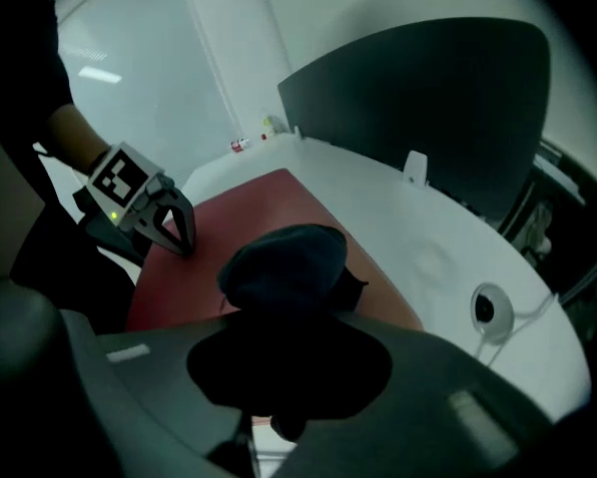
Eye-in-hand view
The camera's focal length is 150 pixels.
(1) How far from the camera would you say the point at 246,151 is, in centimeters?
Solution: 64.3 centimeters
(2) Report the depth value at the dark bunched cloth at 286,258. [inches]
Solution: 3.6 inches
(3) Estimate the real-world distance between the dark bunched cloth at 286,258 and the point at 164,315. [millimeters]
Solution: 212 millimeters
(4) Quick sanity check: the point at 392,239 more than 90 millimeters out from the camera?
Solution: Yes
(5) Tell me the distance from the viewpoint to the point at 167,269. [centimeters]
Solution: 22.0 centimeters
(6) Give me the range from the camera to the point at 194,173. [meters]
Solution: 0.653 meters
